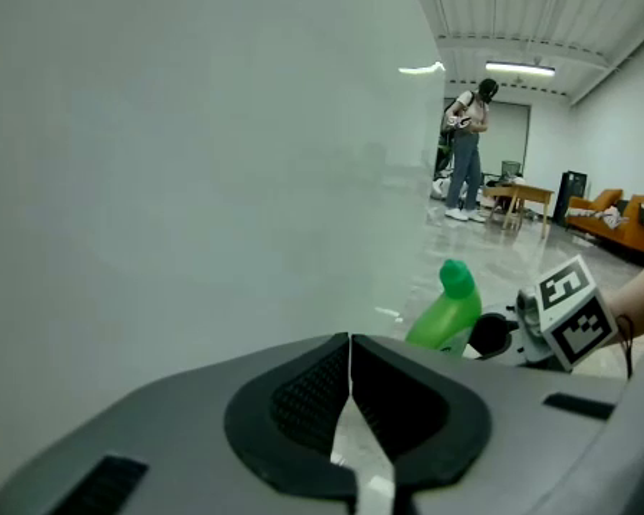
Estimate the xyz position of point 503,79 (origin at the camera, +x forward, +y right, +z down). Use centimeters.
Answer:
(274.3, 385.1, -372.5)

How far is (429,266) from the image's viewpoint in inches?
30.54

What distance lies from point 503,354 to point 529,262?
1141 mm

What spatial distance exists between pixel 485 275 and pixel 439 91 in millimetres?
694

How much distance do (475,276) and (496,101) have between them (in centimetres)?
543.8

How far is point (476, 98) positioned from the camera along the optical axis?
1.424 m

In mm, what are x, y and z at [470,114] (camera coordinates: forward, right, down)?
(1502, 1404, -1340)

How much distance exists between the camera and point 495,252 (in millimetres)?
996

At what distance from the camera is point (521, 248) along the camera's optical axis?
111.7 centimetres

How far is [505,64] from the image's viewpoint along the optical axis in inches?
76.24

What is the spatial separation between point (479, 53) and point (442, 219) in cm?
358.3

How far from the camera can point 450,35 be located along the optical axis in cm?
208.4

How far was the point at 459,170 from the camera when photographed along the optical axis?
5.947 feet

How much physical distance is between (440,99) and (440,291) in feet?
1.730

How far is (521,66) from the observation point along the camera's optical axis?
1800 millimetres

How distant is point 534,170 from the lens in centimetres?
320.8

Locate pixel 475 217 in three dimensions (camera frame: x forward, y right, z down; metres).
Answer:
(1.984, 1.653, -0.394)

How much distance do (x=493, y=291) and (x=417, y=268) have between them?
0.923ft
